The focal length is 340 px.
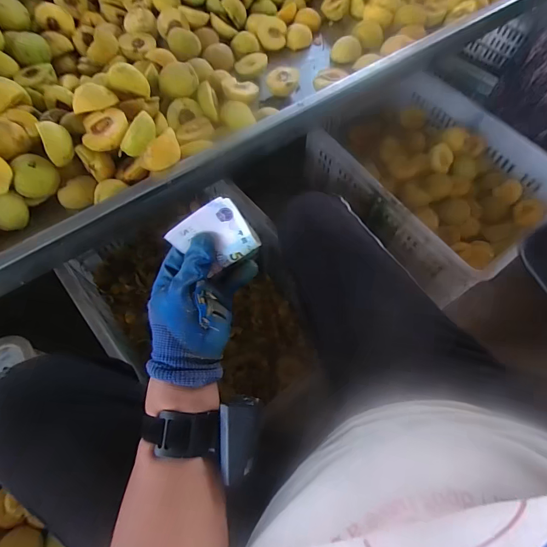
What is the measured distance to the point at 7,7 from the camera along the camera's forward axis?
2.003 ft

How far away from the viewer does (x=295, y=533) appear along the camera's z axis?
9.44 inches

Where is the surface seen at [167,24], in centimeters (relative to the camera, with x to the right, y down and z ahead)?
(-19.8, -46.7, 64.1)

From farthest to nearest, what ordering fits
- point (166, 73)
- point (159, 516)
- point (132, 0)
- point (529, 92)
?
point (529, 92)
point (132, 0)
point (166, 73)
point (159, 516)

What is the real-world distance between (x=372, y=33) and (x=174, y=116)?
44.7cm

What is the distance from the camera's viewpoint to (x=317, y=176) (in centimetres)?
89.3

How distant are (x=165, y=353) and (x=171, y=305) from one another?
43 millimetres

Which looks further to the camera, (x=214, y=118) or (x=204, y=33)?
(x=204, y=33)

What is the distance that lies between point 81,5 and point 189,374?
0.77 meters

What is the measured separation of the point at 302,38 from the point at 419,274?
54.5cm

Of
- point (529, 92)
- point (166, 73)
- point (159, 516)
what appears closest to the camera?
point (159, 516)

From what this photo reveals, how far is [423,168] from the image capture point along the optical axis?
753 millimetres

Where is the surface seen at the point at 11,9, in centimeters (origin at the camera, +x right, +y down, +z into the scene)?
(-47.0, -47.4, 61.3)

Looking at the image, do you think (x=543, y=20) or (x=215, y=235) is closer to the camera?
(x=215, y=235)

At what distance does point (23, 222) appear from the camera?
0.49 metres

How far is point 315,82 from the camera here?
23.84 inches

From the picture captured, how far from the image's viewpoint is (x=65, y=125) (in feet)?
1.66

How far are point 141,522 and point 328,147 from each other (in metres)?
0.74

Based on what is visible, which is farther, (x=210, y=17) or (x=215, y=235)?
(x=210, y=17)

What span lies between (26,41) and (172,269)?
580 millimetres

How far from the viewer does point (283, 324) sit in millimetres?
805

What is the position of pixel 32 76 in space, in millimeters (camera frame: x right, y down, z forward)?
(-416, -341, 591)

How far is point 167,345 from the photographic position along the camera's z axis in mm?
302
